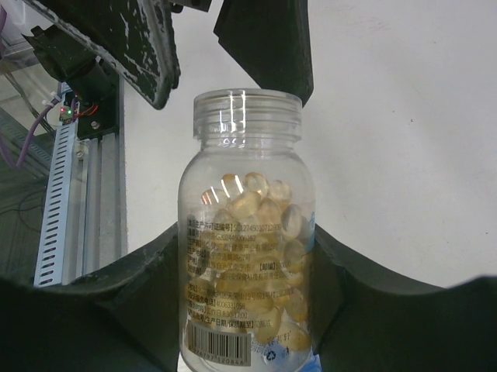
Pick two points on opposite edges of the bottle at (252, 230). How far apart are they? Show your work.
Physical size ~ 4.7 cm
Opposite edges: (178, 230), (313, 230)
Size in pixels = 313 - 178 = 135 px
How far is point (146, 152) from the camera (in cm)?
45.8
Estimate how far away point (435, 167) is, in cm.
37.1
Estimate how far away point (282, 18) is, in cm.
13.1
